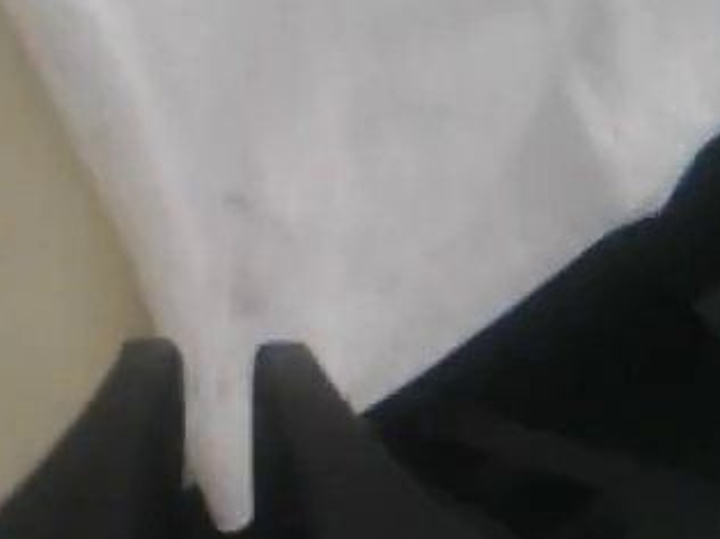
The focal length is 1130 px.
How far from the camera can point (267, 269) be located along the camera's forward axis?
0.656 feet

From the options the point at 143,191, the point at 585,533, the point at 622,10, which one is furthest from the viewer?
the point at 585,533

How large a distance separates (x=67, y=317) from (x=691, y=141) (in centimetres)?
14.7

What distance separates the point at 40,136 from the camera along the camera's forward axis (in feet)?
0.550

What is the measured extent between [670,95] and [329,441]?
0.560 ft

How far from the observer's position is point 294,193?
198 millimetres

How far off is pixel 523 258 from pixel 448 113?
0.147ft

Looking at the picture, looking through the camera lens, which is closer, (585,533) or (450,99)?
(450,99)

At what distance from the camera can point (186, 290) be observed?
19.0cm

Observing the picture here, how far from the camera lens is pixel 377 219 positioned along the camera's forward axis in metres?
0.214

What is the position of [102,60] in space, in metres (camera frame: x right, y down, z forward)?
(-0.039, -0.031, 0.165)

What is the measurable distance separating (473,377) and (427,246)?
0.098 m

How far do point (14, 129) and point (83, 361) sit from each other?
45 millimetres

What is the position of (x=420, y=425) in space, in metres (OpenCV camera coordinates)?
(0.016, 0.042, 0.315)

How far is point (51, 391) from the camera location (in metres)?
0.189

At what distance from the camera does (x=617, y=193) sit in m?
0.250

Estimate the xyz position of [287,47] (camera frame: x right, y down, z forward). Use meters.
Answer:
(-0.012, -0.037, 0.185)

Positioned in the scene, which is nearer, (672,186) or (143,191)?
(143,191)

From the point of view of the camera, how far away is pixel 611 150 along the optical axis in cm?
24.5

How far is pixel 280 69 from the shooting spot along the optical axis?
187 mm

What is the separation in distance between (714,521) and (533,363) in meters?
0.061

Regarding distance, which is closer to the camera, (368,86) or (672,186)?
(368,86)

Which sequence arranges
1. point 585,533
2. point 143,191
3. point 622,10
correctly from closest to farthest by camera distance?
point 143,191 < point 622,10 < point 585,533
